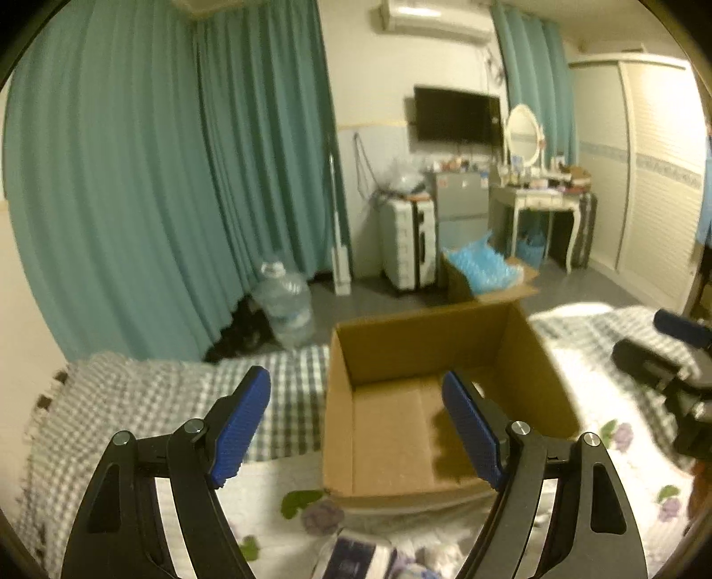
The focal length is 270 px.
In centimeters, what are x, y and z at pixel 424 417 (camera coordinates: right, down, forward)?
(8.3, 13.7, 29.7)

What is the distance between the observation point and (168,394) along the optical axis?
35.8cm

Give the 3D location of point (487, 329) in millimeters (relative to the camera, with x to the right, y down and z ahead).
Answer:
(162, 35, 306)

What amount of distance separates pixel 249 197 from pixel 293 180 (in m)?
0.34

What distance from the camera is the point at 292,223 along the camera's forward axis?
191.7 centimetres

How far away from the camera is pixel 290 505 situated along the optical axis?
228 millimetres

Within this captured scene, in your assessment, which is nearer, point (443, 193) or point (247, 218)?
point (443, 193)

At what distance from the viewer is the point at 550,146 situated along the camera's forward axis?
1635 millimetres

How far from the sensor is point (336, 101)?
1.50 meters

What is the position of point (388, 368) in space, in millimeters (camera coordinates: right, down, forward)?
(43, 85, 339)

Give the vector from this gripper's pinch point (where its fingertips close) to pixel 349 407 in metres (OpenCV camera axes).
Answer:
(-0.006, 0.088, 0.172)

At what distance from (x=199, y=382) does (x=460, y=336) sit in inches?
15.37

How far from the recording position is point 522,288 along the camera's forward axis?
1351 mm

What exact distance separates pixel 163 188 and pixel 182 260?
39.2 cm

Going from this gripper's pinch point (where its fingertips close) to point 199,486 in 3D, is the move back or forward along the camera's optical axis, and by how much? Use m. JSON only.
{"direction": "back", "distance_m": 0.081}

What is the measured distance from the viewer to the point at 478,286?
4.394 feet

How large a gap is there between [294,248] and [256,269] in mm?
329

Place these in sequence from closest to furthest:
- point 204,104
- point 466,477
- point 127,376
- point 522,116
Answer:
point 466,477 → point 127,376 → point 204,104 → point 522,116

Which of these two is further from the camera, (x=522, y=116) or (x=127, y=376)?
(x=522, y=116)

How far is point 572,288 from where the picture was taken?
1.63 metres

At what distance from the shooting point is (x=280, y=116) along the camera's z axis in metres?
1.50

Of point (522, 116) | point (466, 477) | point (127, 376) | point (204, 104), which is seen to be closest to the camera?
point (466, 477)

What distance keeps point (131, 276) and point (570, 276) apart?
2.86m

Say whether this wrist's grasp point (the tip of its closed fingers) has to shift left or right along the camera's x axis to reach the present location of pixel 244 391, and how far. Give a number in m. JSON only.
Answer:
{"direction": "left", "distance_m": 0.040}

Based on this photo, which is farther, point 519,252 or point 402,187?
point 519,252

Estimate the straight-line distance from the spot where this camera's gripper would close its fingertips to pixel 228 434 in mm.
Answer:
70

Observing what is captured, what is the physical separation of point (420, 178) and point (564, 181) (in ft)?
4.16
